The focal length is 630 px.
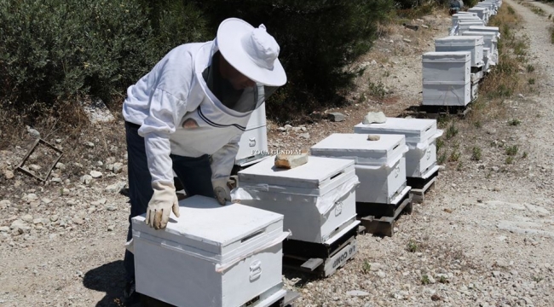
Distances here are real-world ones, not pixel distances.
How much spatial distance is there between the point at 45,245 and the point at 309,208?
2.03 m

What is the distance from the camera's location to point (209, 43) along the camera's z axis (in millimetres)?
3096

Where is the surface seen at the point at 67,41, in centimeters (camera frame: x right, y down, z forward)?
(-202, -108, 606)

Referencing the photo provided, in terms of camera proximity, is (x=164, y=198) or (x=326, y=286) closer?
(x=164, y=198)

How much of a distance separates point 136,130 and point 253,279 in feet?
3.24

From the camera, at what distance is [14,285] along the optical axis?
3.81 meters

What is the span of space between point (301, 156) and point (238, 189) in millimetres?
439

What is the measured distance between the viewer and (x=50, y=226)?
4.76 metres

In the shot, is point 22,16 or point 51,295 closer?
point 51,295

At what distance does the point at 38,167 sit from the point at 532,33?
57.8 feet

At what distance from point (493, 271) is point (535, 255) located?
0.46 m

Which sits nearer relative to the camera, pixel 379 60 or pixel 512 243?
pixel 512 243

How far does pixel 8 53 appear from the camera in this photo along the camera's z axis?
18.8 ft

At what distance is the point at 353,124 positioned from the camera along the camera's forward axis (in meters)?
8.49

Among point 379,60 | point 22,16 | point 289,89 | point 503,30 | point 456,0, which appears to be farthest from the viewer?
point 456,0

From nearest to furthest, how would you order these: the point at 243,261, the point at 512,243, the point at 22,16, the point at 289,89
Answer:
1. the point at 243,261
2. the point at 512,243
3. the point at 22,16
4. the point at 289,89

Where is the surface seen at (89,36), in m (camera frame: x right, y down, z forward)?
(-1.89, -1.19, 6.36)

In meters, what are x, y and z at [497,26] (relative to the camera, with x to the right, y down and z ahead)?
(6.84, -3.96, 19.50)

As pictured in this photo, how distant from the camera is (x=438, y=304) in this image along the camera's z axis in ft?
11.7

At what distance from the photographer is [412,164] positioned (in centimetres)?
511

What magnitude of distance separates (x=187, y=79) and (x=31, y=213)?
2687mm

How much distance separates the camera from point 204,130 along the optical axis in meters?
3.11

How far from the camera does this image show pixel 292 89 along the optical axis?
9.06 m
